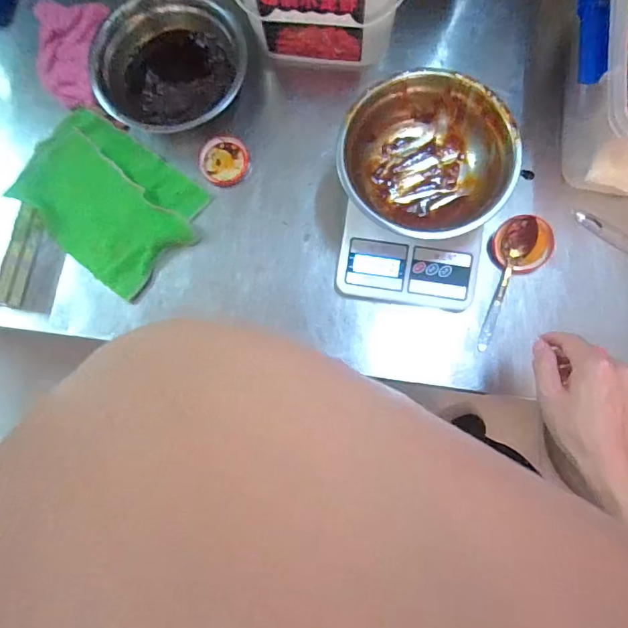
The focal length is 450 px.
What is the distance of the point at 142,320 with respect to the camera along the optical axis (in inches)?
21.16

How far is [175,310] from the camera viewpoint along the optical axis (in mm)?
541

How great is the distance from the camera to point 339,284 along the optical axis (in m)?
0.529

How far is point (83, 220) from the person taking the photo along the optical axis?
55.1 centimetres

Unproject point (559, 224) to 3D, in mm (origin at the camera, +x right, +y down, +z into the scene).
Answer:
(295, -108, 538)

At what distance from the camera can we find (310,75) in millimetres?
609

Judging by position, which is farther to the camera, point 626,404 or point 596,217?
point 596,217

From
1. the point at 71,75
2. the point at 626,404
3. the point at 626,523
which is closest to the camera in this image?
the point at 626,523

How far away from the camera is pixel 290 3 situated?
0.485 m

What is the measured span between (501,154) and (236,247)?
31.7cm

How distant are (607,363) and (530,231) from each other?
20.3 centimetres

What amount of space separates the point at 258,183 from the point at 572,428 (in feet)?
1.410

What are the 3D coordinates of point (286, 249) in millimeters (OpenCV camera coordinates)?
(-34, -80, 551)

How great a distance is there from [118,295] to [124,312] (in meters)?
0.023

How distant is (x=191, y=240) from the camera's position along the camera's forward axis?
550mm

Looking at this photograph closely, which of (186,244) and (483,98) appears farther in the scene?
(186,244)

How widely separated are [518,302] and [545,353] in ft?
0.416

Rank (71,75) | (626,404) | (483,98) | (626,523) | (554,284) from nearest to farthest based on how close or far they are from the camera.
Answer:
(626,523) < (626,404) < (483,98) < (554,284) < (71,75)

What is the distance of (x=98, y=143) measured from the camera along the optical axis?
0.570 m

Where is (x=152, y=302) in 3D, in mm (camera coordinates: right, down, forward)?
(-195, -13, 542)

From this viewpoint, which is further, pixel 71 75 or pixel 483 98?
pixel 71 75

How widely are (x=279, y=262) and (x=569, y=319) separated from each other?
0.349 metres

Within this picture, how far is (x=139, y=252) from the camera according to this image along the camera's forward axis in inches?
21.44
